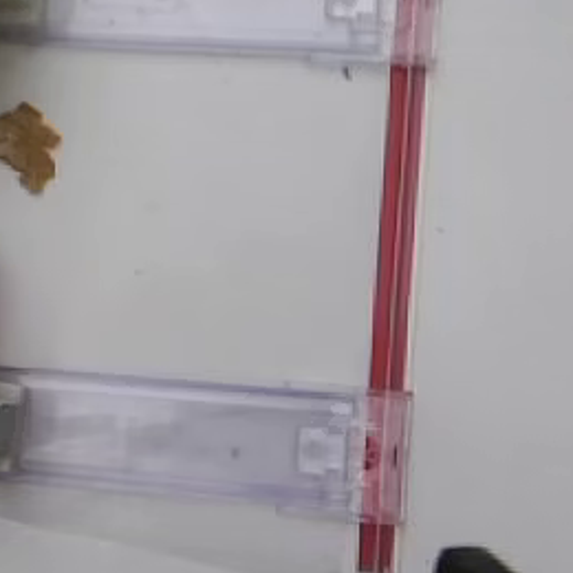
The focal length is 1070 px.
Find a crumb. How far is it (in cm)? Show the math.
Pixel: (20, 139)
Endpoints: (8, 164), (42, 116)
Size in pixels = sqrt((42 - 8)^2 + (164 - 116)^2) = 59 px
Physical size ≈ 1.8 cm
Distance from the camera = focal length * physical size / size in pixels = 1070 * 1.8 / 59 = 32.6 cm
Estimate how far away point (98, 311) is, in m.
0.321
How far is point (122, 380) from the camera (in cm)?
32.1
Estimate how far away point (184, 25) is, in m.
0.318
